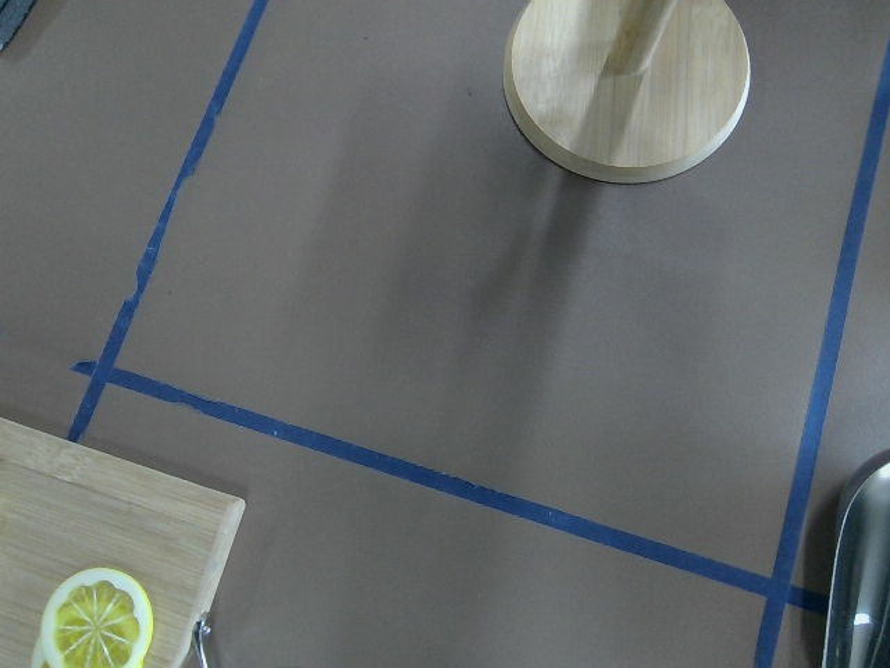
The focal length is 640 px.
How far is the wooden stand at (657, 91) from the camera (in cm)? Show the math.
Real span ≈ 14.6 cm
Opposite edges: (505, 91), (747, 91)
Apparent span = 747 − 505 = 242 px
Distance = focal length × real span ÷ apparent span = 640 × 14.6 ÷ 242 = 38.6 cm
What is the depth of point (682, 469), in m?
0.357
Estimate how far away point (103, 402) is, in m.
0.378
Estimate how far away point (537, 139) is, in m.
0.395
